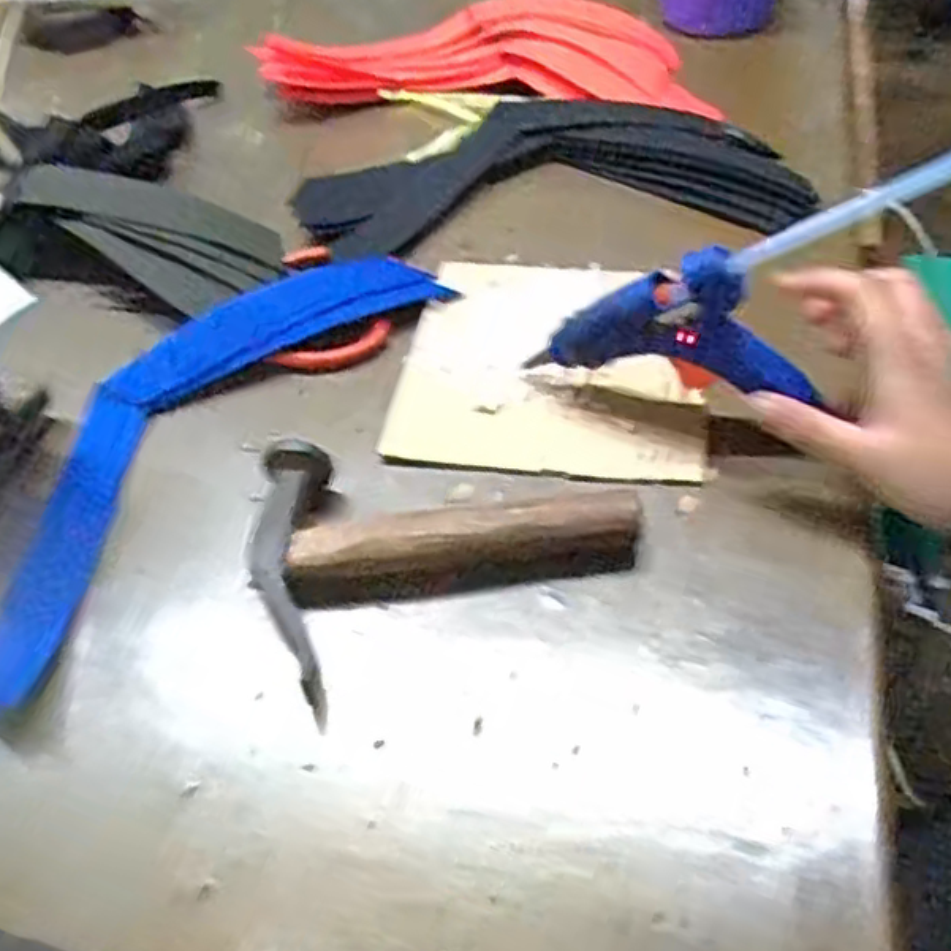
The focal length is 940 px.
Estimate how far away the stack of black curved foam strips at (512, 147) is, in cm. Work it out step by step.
Opposite edges: (290, 207), (803, 177)
True size ≈ 33.4 cm
Apparent size = √((803 − 290)² + (207 − 177)²) = 514 px
Distance from the camera = focal length × true size / apparent size = 940 × 33.4 / 514 = 61.1 cm
